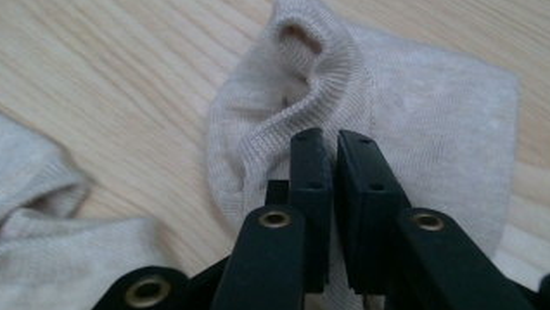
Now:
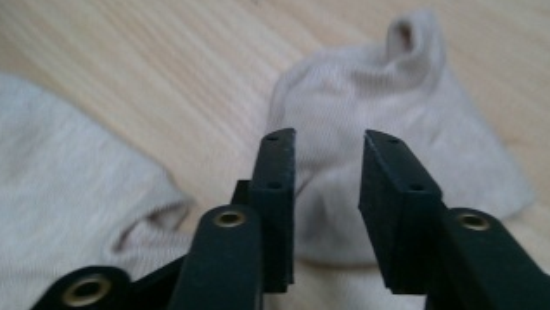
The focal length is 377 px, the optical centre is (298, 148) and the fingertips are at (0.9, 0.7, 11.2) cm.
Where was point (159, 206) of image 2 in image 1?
[44, 190]
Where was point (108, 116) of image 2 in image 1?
out of view
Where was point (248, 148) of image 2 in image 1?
[161, 115]
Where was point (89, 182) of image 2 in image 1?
out of view
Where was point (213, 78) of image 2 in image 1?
[120, 39]
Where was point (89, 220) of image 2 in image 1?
out of view
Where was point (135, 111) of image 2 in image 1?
[26, 83]
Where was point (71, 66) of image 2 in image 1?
out of view
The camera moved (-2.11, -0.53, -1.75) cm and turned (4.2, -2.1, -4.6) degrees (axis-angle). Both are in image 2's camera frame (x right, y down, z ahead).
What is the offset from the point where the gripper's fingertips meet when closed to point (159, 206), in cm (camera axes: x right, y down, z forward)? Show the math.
In image 1: (44, 190)
Lens distortion: small
With the camera's turn undone = (44, 190) rotated by (-4.2, 2.1, 4.6) degrees = (58, 197)
Parallax in x = 58 - 159 = -101 px
Pixels from centre = 58 - 298 = -240 px
Depth = (focal length × move right - pixels from centre × move ahead) / parallax = (377 × (-2.11) - (-240) × (-1.75)) / (-101) = (-795.47 - 420) / (-101) = -1215.47 / (-101) = 12.0 cm
Right of the camera = (x - centre x) × depth / focal length = (159 - 298) × 12.0 / 377 = -4.4 cm
Down from the camera = (y - centre y) × depth / focal length = (206 - 148) × 12.0 / 377 = 1.8 cm
From the fingertips = (right, down, depth) - fingertips = (-4.4, 1.8, 12.0) - (0.9, 0.7, 11.2) = (-5.3, 1.1, 0.8) cm
Between the fingers? no
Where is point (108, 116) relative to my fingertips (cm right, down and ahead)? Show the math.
In image 1: out of view, so can't triangulate
Estimated depth ≈ 14.6 cm
Right of the camera = (x - centre x) × depth / focal length = (108 - 298) × 14.6 / 377 = -7.4 cm
Down from the camera = (y - centre y) × depth / focal length = (116 - 148) × 14.6 / 377 = -1.2 cm
From the fingertips = (right, down, depth) - fingertips = (-7.4, -1.2, 14.6) - (0.9, 0.7, 11.2) = (-8.3, -1.9, 3.4) cm
Between the fingers? no
